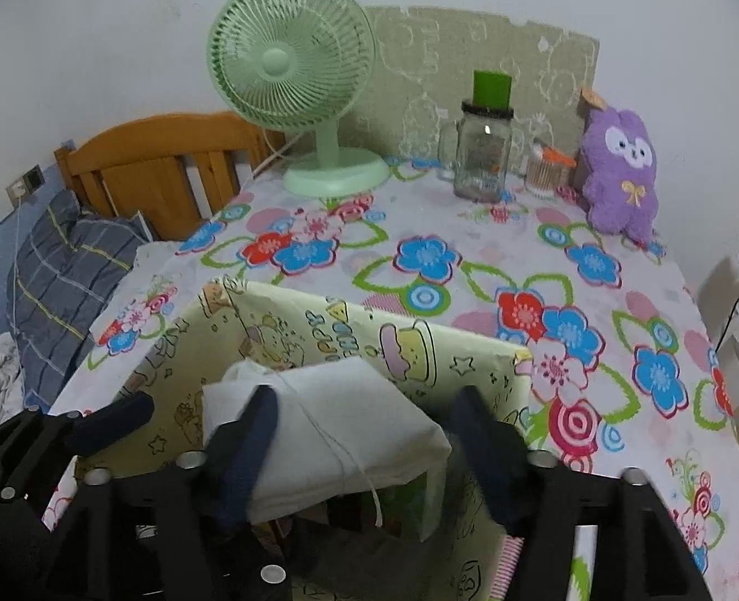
Seen from the camera, the worktop at pixel [479, 314] lies at a depth of 12.1 inches.
Seen from the camera, the purple plush toy at pixel [622, 175] lies at a depth of 14.4 inches.
Seen from the camera, the spot at pixel [564, 456] lies at a depth of 8.0 inches.
Seen from the camera, the white folded cloth at pixel [346, 424] lies at a depth of 5.0 inches.
Seen from the camera, the yellow storage box at pixel [357, 347] lies at a depth of 7.7 inches.
Seen from the camera, the spot at pixel [238, 354] lies at a depth of 8.9 inches.
